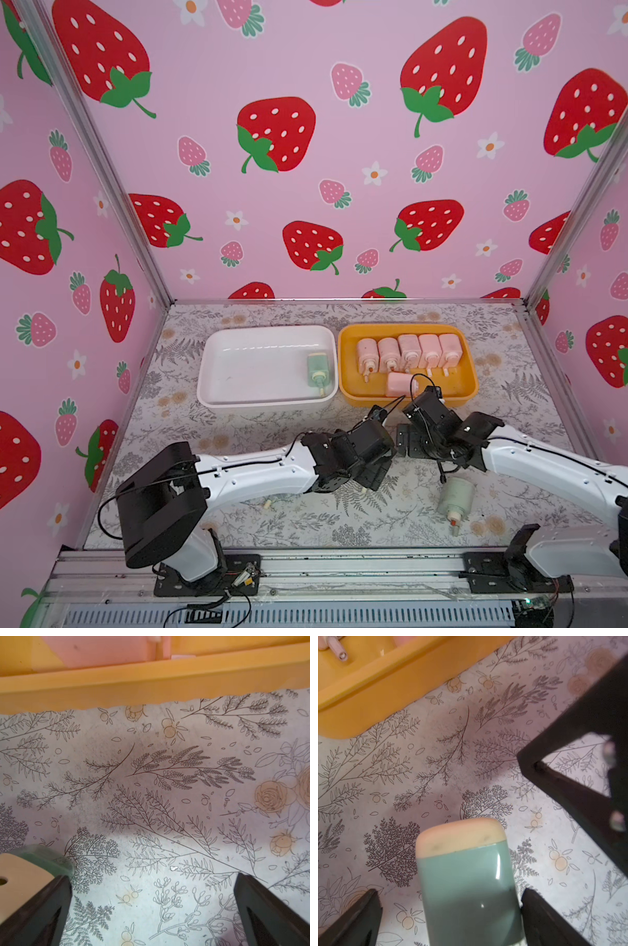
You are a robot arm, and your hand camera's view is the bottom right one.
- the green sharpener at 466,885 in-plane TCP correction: right 0.3 inches; up 0.6 inches
